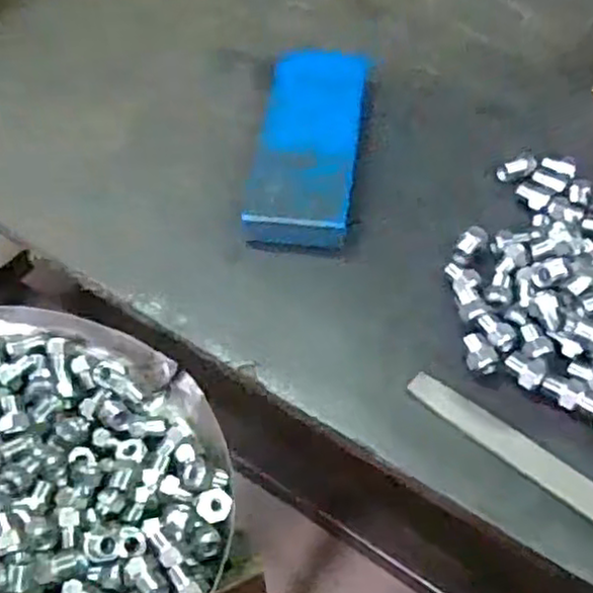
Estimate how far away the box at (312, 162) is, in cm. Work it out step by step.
Edges: (317, 49), (291, 247)
True size ≈ 18.3 cm
Size in pixels = √((317 − 291)² + (247 − 49)²) = 200 px
Focal length ≈ 730 px
Depth = focal length × true size / size in pixels = 730 × 18.3 / 200 = 66.8 cm
